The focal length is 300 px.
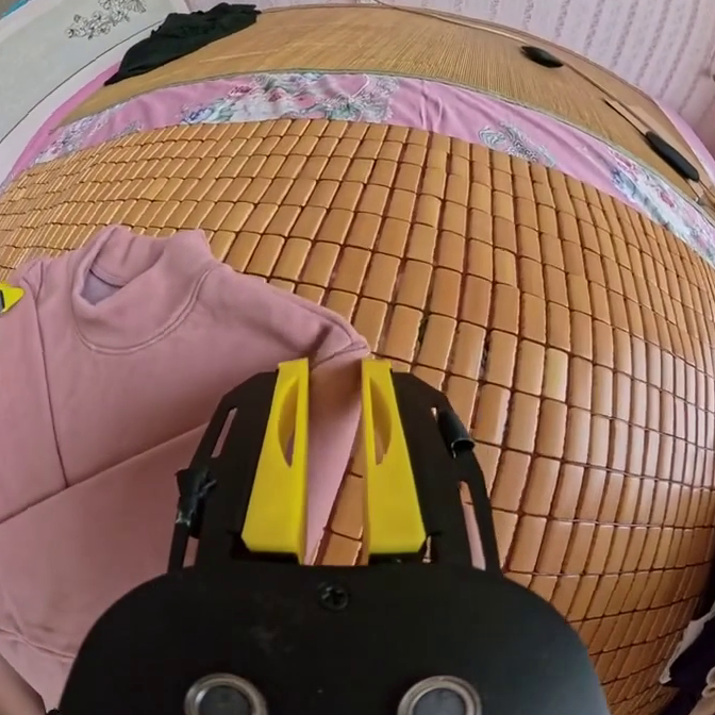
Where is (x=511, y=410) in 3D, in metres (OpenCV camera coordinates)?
(0.116, 0.039, 0.208)

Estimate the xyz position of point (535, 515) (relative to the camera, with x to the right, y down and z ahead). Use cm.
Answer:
(13.3, 11.4, 18.0)

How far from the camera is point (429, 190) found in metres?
0.28

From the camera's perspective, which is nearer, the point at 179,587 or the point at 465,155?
the point at 179,587

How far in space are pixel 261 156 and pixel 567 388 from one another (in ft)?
1.31

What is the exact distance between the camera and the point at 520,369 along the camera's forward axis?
21.7cm

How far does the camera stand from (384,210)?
0.27 meters

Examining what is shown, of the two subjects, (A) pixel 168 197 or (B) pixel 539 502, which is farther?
(A) pixel 168 197

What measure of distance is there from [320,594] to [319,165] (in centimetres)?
35.8

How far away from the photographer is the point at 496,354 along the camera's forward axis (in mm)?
221

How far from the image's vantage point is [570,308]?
23.6 cm

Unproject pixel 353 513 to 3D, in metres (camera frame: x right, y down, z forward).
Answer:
(-0.001, 0.106, 0.187)

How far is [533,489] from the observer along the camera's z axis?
187 mm

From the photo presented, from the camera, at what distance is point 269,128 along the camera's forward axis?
12.72 inches

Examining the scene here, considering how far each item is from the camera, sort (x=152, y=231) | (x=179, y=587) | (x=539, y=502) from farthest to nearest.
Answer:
1. (x=152, y=231)
2. (x=539, y=502)
3. (x=179, y=587)

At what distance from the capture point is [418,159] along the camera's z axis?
0.956 feet

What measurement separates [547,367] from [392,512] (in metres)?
0.21

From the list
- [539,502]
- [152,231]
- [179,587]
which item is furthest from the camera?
[152,231]

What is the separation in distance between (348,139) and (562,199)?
266 mm

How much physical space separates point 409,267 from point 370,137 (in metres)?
0.20

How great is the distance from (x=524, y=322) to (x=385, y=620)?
0.24 m

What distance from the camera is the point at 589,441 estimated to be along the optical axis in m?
0.20
